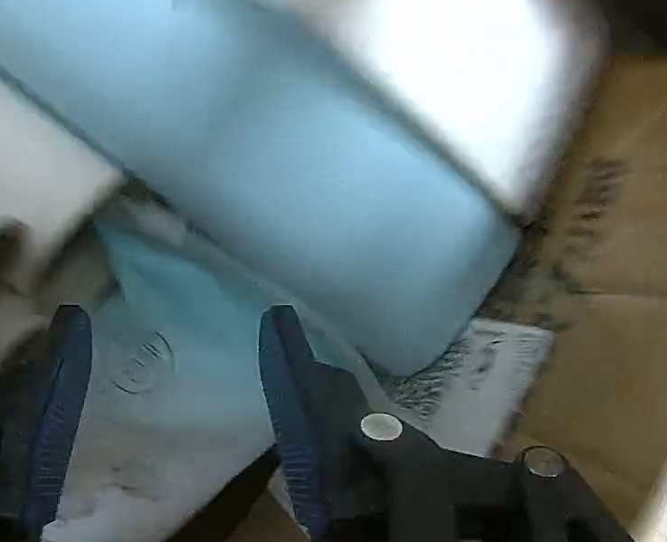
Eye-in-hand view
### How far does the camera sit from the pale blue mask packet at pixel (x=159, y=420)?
Maybe 15.6 centimetres.

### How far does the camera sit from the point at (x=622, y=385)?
Maybe 9.6 centimetres.

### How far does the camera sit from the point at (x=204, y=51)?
Maybe 12.8 centimetres.

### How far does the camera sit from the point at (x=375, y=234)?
Maybe 15.2 centimetres.

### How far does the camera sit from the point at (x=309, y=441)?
Maybe 8.6 centimetres.

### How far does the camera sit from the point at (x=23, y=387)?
Maybe 8.2 centimetres.

